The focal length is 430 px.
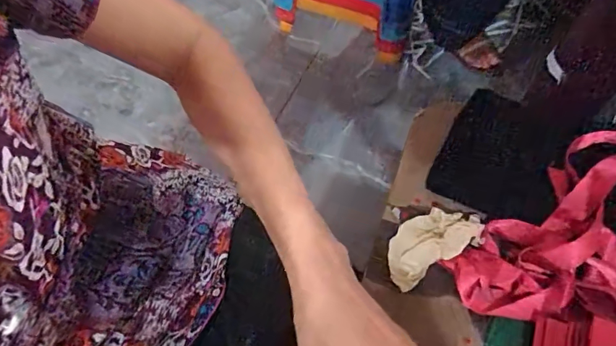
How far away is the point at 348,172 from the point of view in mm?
996

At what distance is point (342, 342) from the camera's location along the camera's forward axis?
0.258 m

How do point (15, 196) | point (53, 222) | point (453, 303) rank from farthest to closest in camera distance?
point (453, 303) > point (53, 222) > point (15, 196)

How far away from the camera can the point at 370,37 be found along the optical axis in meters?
1.072

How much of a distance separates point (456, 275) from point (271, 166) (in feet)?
0.598

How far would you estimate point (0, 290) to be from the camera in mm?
281

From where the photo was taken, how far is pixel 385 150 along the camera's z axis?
990 millimetres

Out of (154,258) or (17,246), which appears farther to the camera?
(154,258)

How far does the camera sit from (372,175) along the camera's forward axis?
0.962 meters

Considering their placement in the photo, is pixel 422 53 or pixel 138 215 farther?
pixel 422 53

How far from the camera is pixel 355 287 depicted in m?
0.284

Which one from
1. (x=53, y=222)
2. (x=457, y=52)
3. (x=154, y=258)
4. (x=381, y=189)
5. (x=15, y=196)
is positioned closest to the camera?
(x=15, y=196)

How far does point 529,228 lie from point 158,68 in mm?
333

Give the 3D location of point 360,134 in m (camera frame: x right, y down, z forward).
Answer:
(0.125, -0.093, 1.027)

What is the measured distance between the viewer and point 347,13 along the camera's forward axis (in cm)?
103.7

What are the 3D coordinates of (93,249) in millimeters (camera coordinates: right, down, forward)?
(-197, 71, 394)

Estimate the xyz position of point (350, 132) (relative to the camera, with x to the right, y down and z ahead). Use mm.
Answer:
(103, -97, 1032)

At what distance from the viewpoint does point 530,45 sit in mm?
972

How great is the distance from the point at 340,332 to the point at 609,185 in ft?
0.742

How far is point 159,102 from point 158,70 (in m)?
0.749

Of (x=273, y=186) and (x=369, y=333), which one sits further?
(x=273, y=186)

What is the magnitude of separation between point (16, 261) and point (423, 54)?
38.97 inches

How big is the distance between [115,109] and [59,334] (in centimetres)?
76.6
